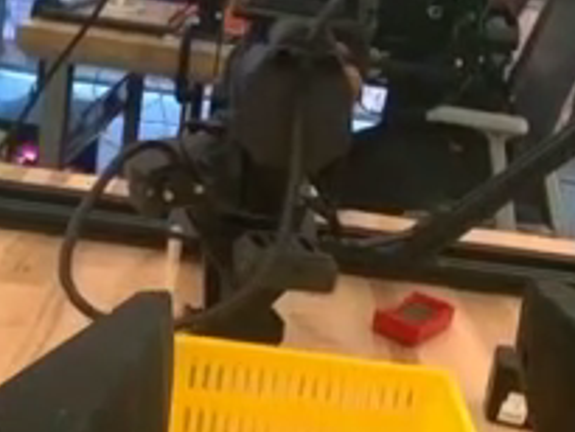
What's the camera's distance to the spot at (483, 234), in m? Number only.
0.896

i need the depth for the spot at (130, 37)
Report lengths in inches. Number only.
79.0

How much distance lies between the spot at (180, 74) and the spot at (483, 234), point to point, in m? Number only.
1.151

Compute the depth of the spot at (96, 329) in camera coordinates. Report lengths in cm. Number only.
9.2

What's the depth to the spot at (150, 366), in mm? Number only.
88

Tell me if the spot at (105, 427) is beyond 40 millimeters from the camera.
yes

